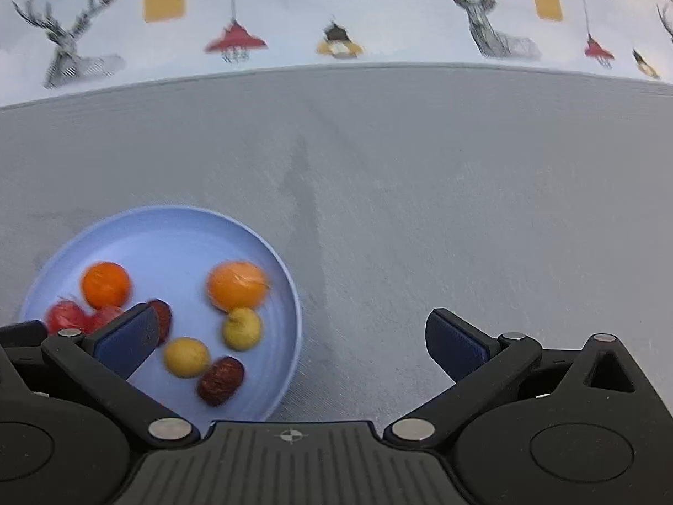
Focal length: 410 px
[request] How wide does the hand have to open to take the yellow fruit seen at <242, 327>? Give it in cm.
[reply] 2.5
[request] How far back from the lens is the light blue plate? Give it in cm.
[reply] 30.5
